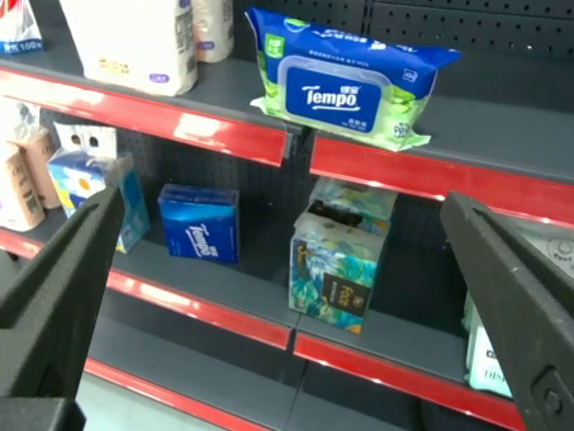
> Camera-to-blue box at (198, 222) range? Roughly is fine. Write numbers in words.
seventy-nine centimetres
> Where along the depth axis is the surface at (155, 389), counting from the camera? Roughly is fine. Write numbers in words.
one hundred twelve centimetres
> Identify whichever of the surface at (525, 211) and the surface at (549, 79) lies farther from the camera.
the surface at (549, 79)
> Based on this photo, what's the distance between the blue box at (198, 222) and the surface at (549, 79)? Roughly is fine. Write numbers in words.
fifty-nine centimetres
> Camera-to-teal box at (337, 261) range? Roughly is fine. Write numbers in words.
sixty-three centimetres
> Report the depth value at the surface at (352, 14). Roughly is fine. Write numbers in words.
sixty-six centimetres
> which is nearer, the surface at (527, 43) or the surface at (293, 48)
the surface at (293, 48)
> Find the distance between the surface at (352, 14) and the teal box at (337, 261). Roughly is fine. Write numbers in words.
thirty-nine centimetres
